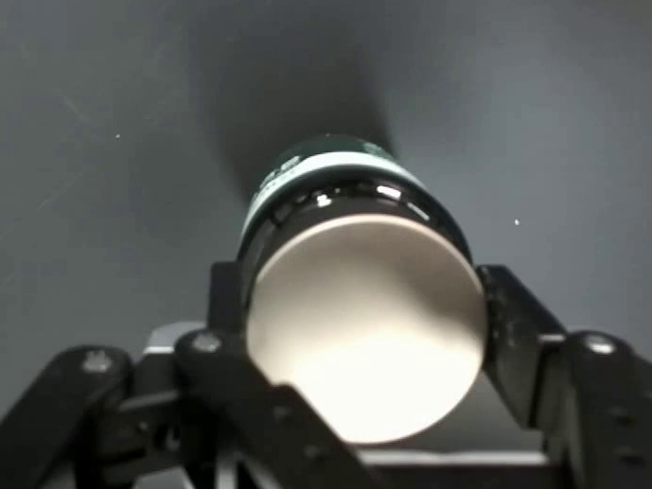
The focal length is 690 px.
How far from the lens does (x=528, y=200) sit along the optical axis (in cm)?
29.1

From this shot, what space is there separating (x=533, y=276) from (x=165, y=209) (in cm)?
15.6

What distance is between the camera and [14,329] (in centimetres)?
30.1

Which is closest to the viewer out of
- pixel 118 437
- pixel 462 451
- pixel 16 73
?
pixel 118 437

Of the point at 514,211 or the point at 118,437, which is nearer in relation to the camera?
the point at 118,437

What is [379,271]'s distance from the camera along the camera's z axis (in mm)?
157

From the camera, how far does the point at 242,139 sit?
0.908ft

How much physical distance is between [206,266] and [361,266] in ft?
0.492

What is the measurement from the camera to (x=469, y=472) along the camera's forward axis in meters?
0.099

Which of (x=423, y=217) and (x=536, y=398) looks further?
(x=423, y=217)

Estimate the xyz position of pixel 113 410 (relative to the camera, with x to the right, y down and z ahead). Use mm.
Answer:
(-33, 26, 105)

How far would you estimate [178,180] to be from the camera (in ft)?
0.922

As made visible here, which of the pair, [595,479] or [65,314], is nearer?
[595,479]

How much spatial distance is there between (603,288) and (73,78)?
0.233 m

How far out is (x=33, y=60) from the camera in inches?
10.38

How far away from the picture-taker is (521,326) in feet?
0.473

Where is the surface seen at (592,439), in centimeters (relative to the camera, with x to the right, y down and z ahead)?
(3.5, 2.6, 9.7)

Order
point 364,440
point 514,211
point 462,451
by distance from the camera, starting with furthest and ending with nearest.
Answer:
point 462,451, point 514,211, point 364,440

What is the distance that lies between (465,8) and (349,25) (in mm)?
43

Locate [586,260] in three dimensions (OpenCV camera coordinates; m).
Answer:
(0.105, 0.006, 0.300)

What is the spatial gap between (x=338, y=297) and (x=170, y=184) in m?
0.146

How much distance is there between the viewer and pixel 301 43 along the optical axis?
0.266 meters

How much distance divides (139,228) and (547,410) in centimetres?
19.6
